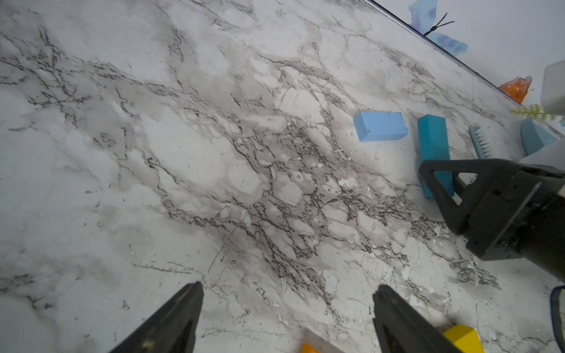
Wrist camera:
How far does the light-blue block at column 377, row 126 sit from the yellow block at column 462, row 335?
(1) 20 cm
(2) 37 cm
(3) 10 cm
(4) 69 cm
(1) 20 cm
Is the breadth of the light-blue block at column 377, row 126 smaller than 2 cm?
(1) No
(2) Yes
(1) No
